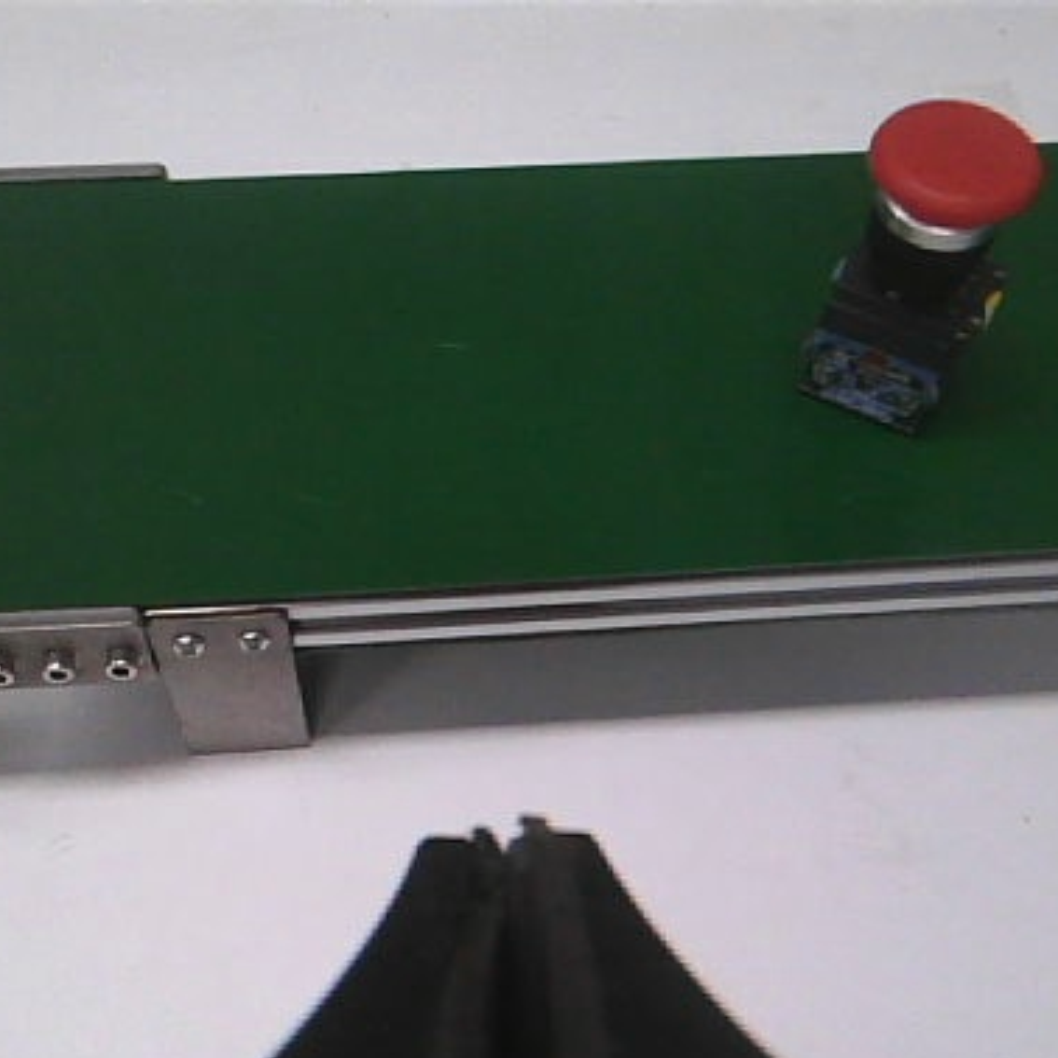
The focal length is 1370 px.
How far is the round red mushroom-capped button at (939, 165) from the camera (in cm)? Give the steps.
True size ≈ 3.7 cm
Edge pixels: (871, 165), (1042, 165)
Apparent size = 1042 - 871 = 171 px
Distance = focal length × true size / apparent size = 1370 × 3.7 / 171 = 29.6 cm
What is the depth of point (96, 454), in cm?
34.9
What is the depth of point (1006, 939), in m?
0.36
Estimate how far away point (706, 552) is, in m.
0.34
